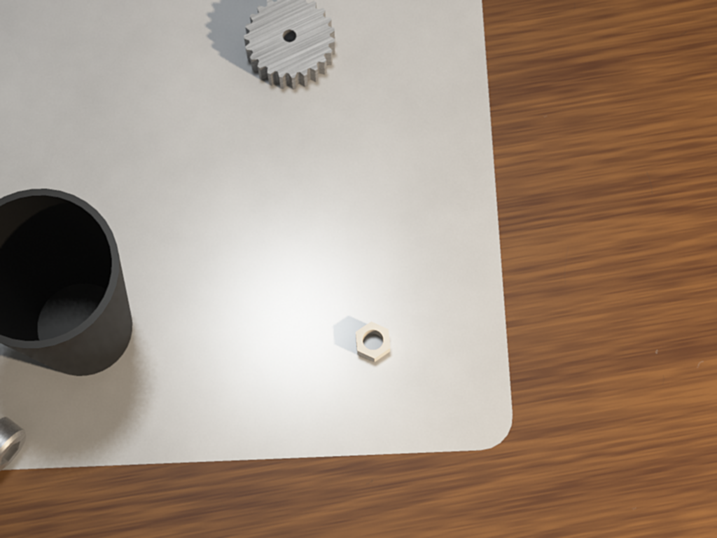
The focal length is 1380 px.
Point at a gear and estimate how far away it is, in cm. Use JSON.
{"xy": [290, 42], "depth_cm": 70.5}
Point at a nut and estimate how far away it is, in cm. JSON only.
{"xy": [375, 330], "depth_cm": 67.2}
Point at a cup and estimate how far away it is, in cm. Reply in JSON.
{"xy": [61, 283], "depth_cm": 67.4}
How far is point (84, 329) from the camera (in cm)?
56.9
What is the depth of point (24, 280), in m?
0.646
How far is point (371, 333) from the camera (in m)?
0.677
